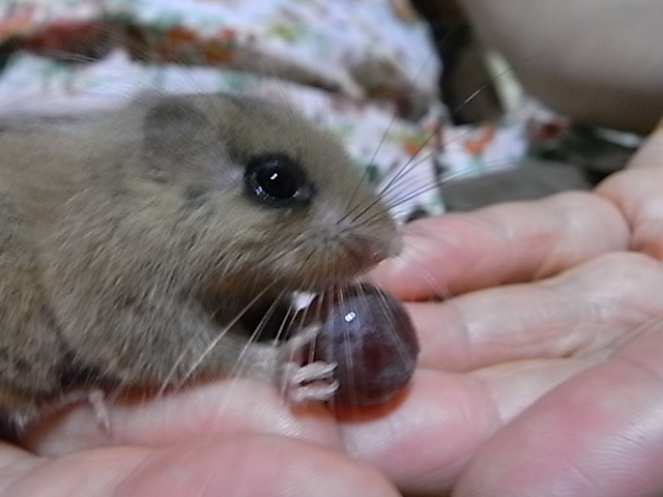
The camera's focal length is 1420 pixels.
**Estimate depth: the dark red grape located at (365, 343). Measure in inches.**
7.8 in

**how much behind the surface at (629, 402) is the surface at (101, 93)
Measure in inches.**
1.9 in

**Please tell me the depth of the surface at (607, 421) as seen from the camera. Measure in inches.**
6.9 in

**Compute the depth of the surface at (114, 212) in camera coordinates. Measure in inches.**
8.1 in

**Could you tell me how far apart the dark red grape located at (365, 343) and the surface at (101, 93) really are, in inches?**
2.4 in

**how far the surface at (114, 212) from the surface at (629, 402)
Measure in inches.**
3.1 in

